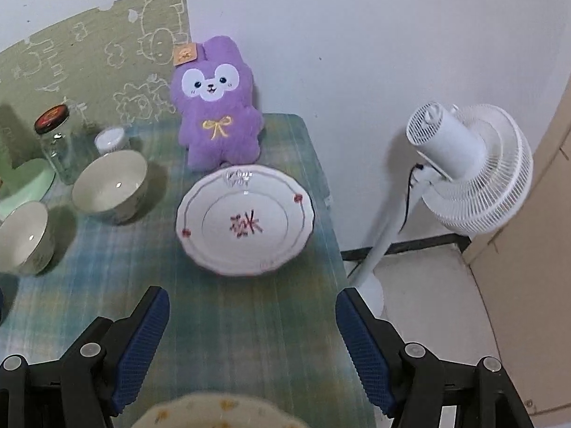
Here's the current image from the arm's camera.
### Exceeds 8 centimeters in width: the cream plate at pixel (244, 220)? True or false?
True.

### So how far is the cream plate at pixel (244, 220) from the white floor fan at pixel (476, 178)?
Approx. 44.7 centimeters.

